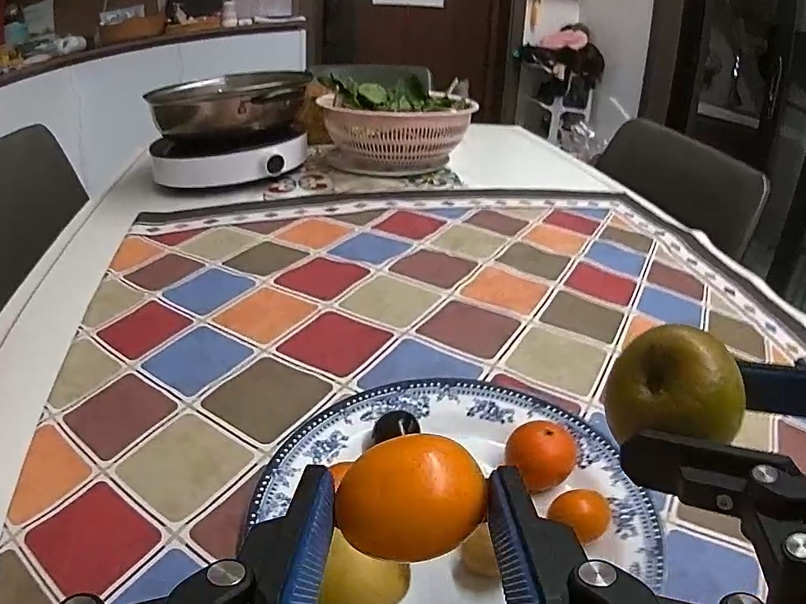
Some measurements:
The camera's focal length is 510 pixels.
For someone standing across from the camera and looking straight back at it, is the greenish-brown apple-shaped fruit located at (675,394) to the right or left of the round orange fruit located at (411,497)?
left
Suppose the frame were flipped horizontally; would the round orange fruit located at (411,497) then be rightward of the greenish-brown apple-shaped fruit located at (675,394)?
yes
